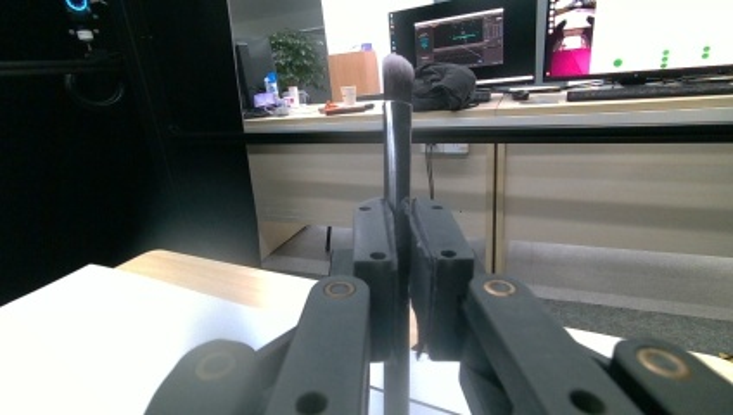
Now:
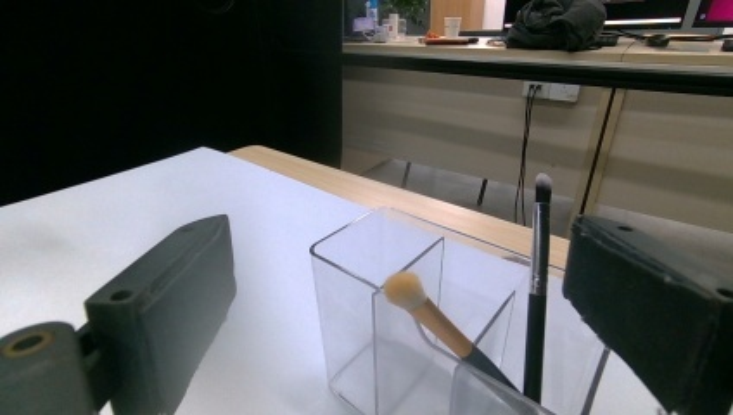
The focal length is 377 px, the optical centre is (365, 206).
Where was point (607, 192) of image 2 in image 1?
[511, 228]
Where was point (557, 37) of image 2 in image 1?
[440, 99]
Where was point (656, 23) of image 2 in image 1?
[515, 80]
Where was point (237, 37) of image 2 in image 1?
[130, 126]
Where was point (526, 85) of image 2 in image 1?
[422, 144]
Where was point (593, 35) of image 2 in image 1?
[469, 95]
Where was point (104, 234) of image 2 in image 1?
out of view
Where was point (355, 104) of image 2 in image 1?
[266, 176]
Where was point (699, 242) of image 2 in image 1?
[593, 258]
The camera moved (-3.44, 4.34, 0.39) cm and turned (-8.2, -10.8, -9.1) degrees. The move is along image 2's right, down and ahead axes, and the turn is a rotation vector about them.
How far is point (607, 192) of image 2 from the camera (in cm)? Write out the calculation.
Match in image 1: (511, 228)
Lens distortion: small
Corrected for the turn = (511, 228) rotated by (8.2, 10.8, 9.1) degrees = (598, 205)
Shift in y = 205 - 192 = 13 px
Pixels from centre = 205 - 206 = -1 px
Depth = (focal length * move down - pixels from centre * move ahead) / shift = (377 * 4.34 - (-1) * 0.39) / 13 = (1636.18 - (-0.39)) / 13 = 1636.57 / 13 = 125.9 cm
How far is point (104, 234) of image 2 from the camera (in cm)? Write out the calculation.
Match in image 1: out of view, so can't triangulate
Depth: about 39.8 cm
